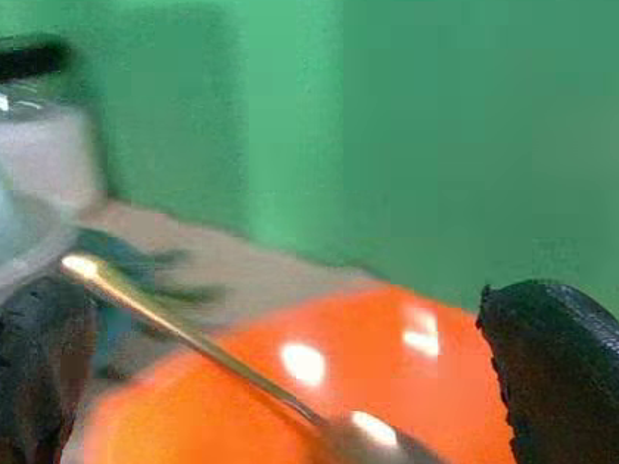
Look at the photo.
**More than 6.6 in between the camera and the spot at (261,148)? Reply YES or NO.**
YES

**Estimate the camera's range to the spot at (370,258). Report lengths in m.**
0.388

